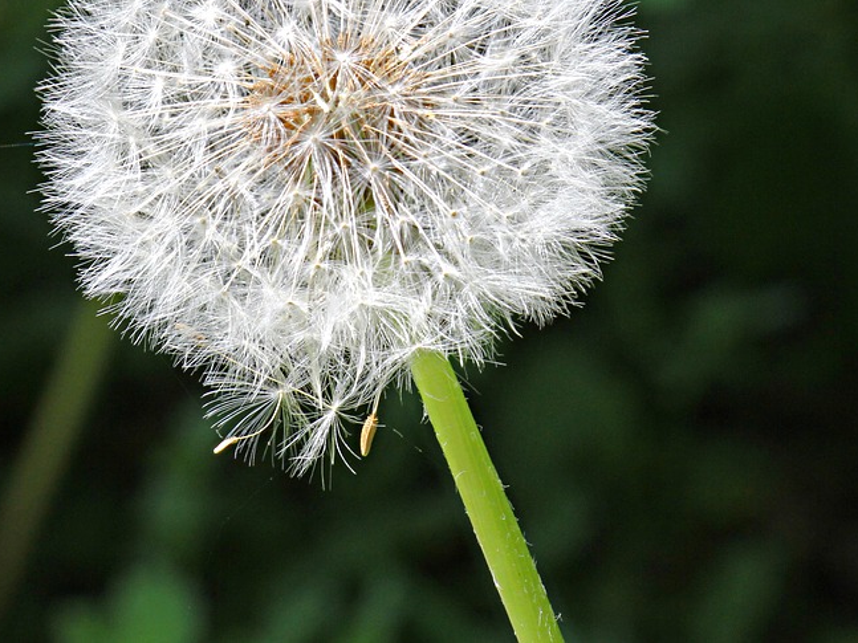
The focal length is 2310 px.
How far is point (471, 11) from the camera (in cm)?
18.1
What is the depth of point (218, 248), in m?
0.171
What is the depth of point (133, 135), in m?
0.178
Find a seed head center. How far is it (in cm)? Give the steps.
Position in the image: (337, 109)
Edges: (249, 117), (426, 100)
Apparent size = √((426 − 249)² + (117 − 100)²) = 178 px
Real size ≈ 1.4 cm
Depth = focal length × real size / apparent size = 2310 × 1.4 / 178 = 18.2 cm
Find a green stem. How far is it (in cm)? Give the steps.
Position in the image: (484, 503)
Edges: (423, 353), (543, 642)
Apparent size = √((543 − 423)² + (642 − 353)²) = 313 px
Real size ≈ 2.0 cm
Depth = focal length × real size / apparent size = 2310 × 2.0 / 313 = 14.8 cm
